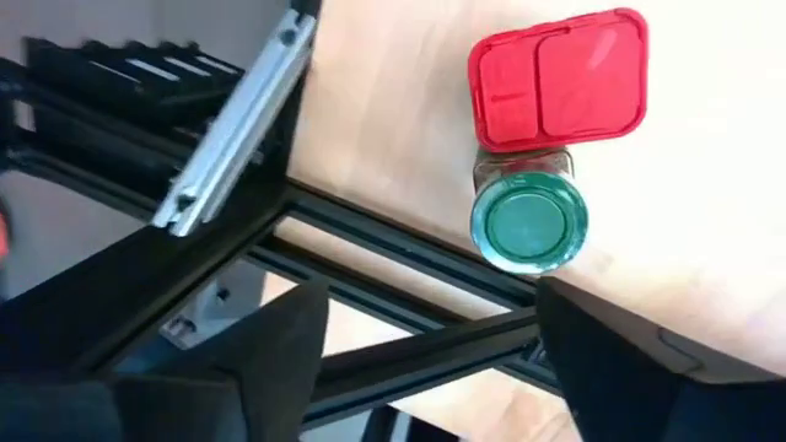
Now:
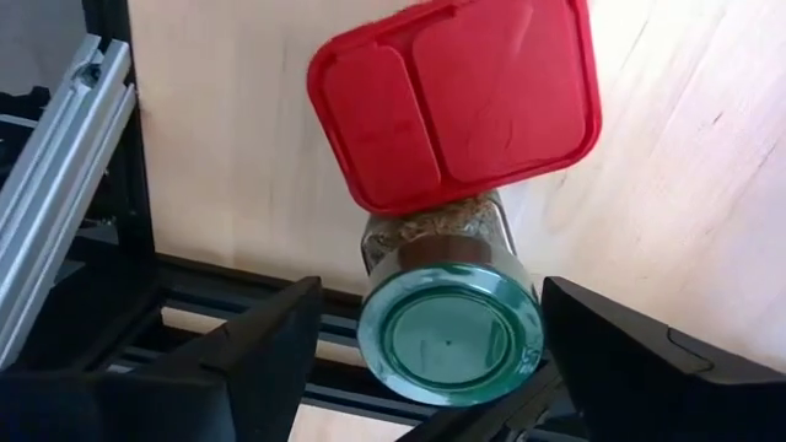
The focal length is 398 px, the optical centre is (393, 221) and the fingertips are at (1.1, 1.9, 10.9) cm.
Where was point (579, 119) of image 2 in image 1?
[632, 107]
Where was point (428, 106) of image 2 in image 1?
[540, 85]
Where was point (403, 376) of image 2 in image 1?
[496, 248]
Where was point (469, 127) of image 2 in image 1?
[563, 101]
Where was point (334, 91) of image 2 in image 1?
[485, 67]
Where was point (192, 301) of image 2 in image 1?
[311, 215]
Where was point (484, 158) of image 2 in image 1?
[568, 123]
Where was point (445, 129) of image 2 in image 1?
[547, 100]
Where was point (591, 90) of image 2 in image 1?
[643, 90]
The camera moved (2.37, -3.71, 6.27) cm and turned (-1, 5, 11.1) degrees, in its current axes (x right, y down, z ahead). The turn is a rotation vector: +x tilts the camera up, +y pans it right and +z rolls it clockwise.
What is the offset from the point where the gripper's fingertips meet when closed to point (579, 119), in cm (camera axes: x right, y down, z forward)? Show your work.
Same point in image 1: (632, 107)
Lens distortion: small
Without the rotation = (632, 107) rotated by (1, -5, -11.1) degrees = (563, 66)
Parallax in y = 66 - 119 = -53 px
Pixels from centre = 66 - 221 = -155 px
Depth = (focal length * move down - pixels from centre * move ahead) / parallax = (398 * (-3.71) - (-155) * 6.27) / (-53) = (-1476.58 - (-971.85)) / (-53) = -504.73 / (-53) = 9.5 cm
Right of the camera = (x - centre x) * depth / focal length = (579 - 393) * 9.5 / 398 = 4.4 cm
Down from the camera = (y - centre y) * depth / focal length = (119 - 221) * 9.5 / 398 = -2.4 cm
From the fingertips = (right, down, depth) - fingertips = (4.4, -2.4, 9.5) - (1.1, 1.9, 10.9) = (3.3, -4.3, -1.4) cm
Between the fingers? no
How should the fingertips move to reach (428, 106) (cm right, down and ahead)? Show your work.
Same point in image 1: (540, 85)
Lens distortion: small
Without the rotation = (540, 85) rotated by (1, -5, -11.1) degrees = (474, 59)
Parallax in y = 59 - 106 = -47 px
Pixels from centre = 59 - 221 = -162 px
Depth = (focal length * move down - pixels from centre * move ahead) / parallax = (398 * (-3.71) - (-162) * 6.27) / (-47) = (-1476.58 - (-1015.74)) / (-47) = -460.84 / (-47) = 9.8 cm
Right of the camera = (x - centre x) * depth / focal length = (428 - 393) * 9.8 / 398 = 0.9 cm
Down from the camera = (y - centre y) * depth / focal length = (106 - 221) * 9.8 / 398 = -2.8 cm
From the fingertips = (right, down, depth) - fingertips = (0.9, -2.8, 9.8) - (1.1, 1.9, 10.9) = (-0.2, -4.7, -1.1) cm
Between the fingers? no
